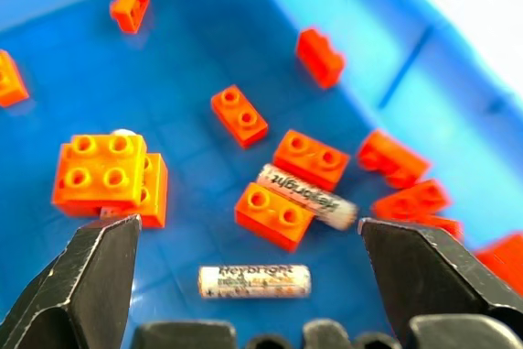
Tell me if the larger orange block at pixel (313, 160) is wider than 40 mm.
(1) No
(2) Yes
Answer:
(1) No
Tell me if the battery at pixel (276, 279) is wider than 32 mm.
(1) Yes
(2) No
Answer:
(2) No
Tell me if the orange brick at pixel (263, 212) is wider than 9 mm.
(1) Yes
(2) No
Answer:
(1) Yes
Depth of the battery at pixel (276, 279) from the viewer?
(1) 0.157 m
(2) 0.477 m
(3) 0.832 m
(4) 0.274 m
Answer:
(1) 0.157 m
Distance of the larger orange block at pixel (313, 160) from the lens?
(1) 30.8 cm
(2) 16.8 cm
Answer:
(2) 16.8 cm
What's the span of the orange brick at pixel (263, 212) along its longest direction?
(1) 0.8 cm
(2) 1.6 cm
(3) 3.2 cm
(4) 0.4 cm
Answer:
(3) 3.2 cm
